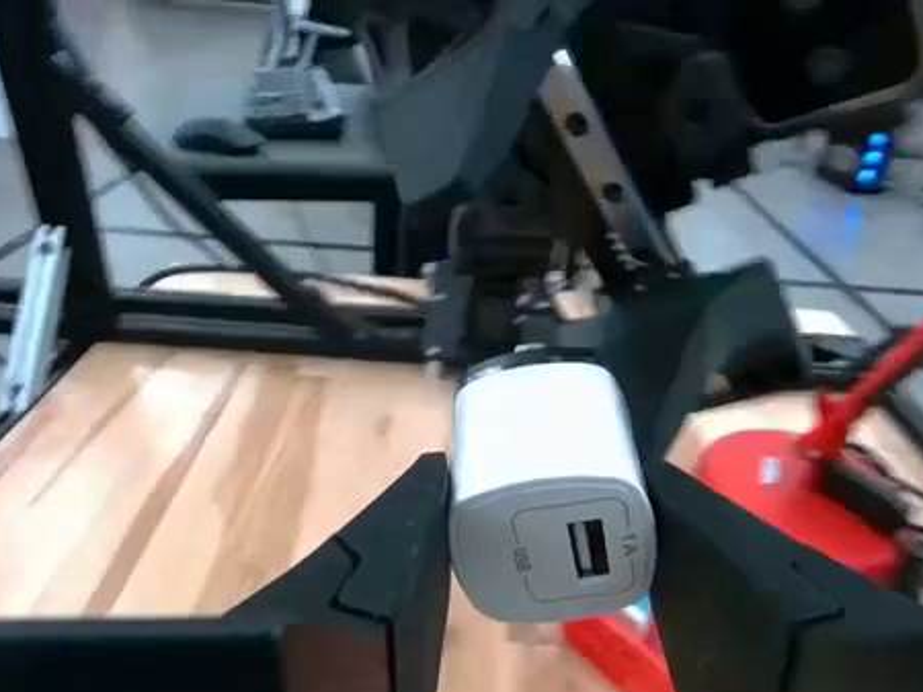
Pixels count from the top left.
[request] What's the span of the white charger @ [550, 520] along its longest direction?
Options: 8 cm | 4 cm | 16 cm
[reply] 4 cm
[request] How far does the white charger @ [550, 520] lie from the point of view of this shot?
Options: 9 cm | 13 cm
[reply] 9 cm
[request] Does the white charger @ [550, 520] have a width larger than 1 cm?
Options: Yes | No
[reply] Yes
[request] How much distance separates the camera from the USB port @ [587, 534]?
Options: 5 cm | 9 cm
[reply] 9 cm
